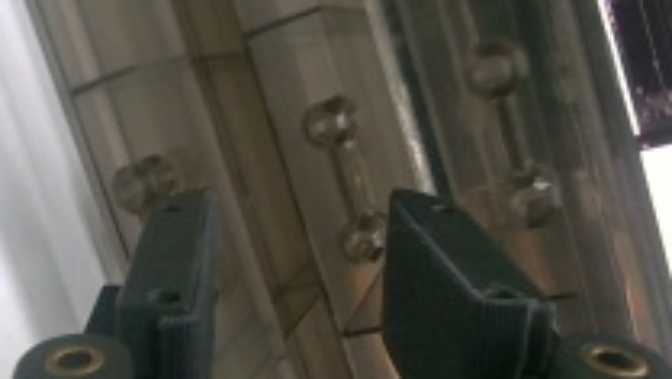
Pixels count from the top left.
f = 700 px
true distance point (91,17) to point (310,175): 62mm
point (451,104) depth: 143mm
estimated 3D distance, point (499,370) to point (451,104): 76mm
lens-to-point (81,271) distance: 141mm
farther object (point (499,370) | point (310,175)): point (310,175)
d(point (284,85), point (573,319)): 73mm
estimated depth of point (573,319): 135mm
